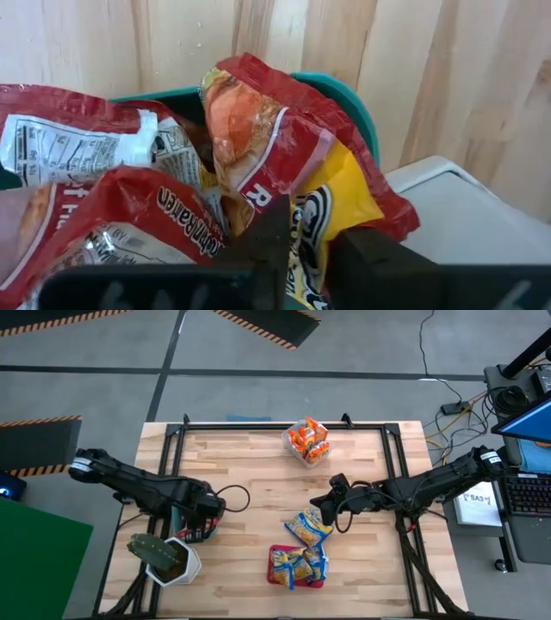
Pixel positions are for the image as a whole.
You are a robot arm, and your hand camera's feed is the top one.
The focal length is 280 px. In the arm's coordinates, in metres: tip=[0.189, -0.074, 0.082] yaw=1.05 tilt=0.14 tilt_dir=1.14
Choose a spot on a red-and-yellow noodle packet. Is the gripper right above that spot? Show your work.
Red-and-yellow noodle packet: at (284, 147)
Where the gripper would land: (274, 141)
Error right in the picture ~ -0.010 m, after correcting for the viewing angle (in raw pixels, the point is right of the landing spot)
Error up in the picture ~ 0.027 m, after correcting for the viewing angle (in raw pixels, the point is below the landing spot)
Picture right, in the arm's axes = (cos(yaw), sin(yaw)) = (cos(1.05), sin(1.05)) = (0.498, 0.867)
Picture up, in the arm's axes = (-sin(yaw), cos(yaw)) = (-0.867, 0.498)
Move = error right * picture right + error up * picture up = -0.010 * (0.498, 0.867) + 0.027 * (-0.867, 0.498) = (-0.028, 0.005) m
Target = tip + move = (0.189, -0.074) + (-0.028, 0.005) = (0.161, -0.069) m
Length of the move = sqrt((-0.028)**2 + 0.005**2) = 0.028 m
Lined up (within 0.02 m)? 0.028 >= 0.02, so no
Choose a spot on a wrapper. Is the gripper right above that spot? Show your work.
Wrapper: at (303, 218)
Where the gripper would land: (274, 141)
Error right in the picture ~ -0.006 m, after correcting for the viewing angle (in raw pixels, the point is right of the landing spot)
Error up in the picture ~ 0.009 m, after correcting for the viewing angle (in raw pixels, the point is below the landing spot)
Picture right, in the arm's axes = (cos(yaw), sin(yaw)) = (cos(1.05), sin(1.05)) = (0.498, 0.867)
Picture up, in the arm's axes = (-sin(yaw), cos(yaw)) = (-0.867, 0.498)
Move = error right * picture right + error up * picture up = -0.006 * (0.498, 0.867) + 0.009 * (-0.867, 0.498) = (-0.011, -0.001) m
Target = tip + move = (0.189, -0.074) + (-0.011, -0.001) = (0.178, -0.075) m
Length of the move = sqrt((-0.011)**2 + (-0.001)**2) = 0.011 m
Lined up (within 0.02 m)? 0.011 < 0.02, so yes
